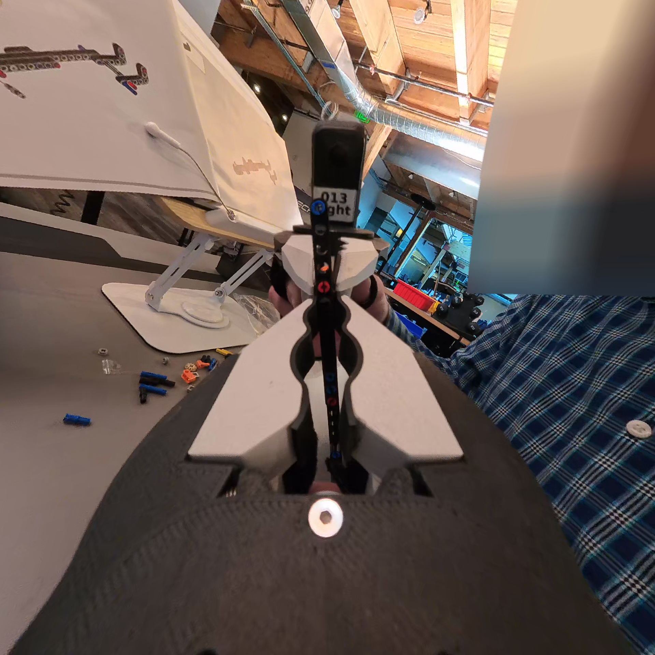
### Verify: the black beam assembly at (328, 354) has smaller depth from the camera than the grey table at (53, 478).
yes

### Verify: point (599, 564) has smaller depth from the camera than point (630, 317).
yes

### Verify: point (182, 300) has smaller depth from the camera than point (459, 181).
yes

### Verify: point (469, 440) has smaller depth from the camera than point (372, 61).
yes

